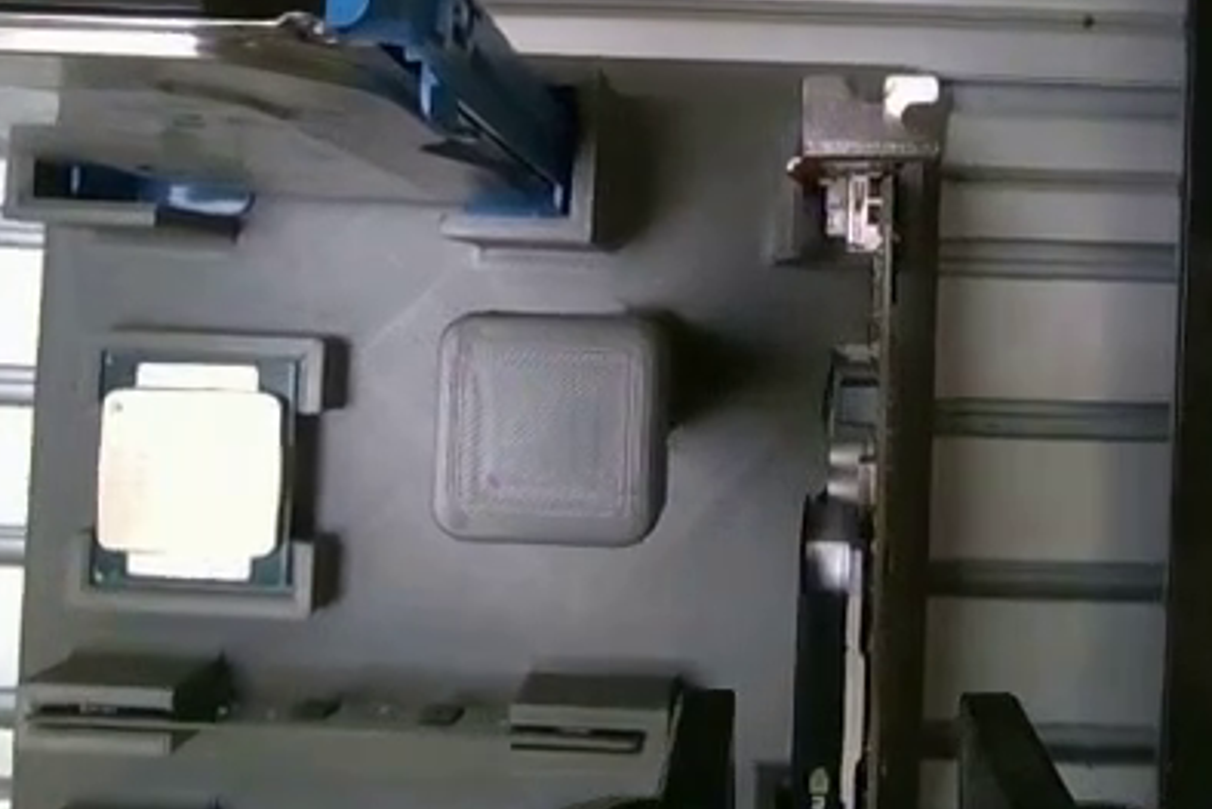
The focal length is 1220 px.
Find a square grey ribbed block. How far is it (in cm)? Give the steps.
Position in the image: (555, 401)
Opposite edges: (440, 424), (664, 434)
Size in the image = √((664 - 440)² + (434 - 424)²) = 224 px
Physical size ≈ 2.9 cm
Distance from the camera = focal length × physical size / size in the image = 1220 × 2.9 / 224 = 15.8 cm
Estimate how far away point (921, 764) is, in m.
0.295
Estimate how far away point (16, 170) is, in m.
0.256
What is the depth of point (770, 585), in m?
0.292
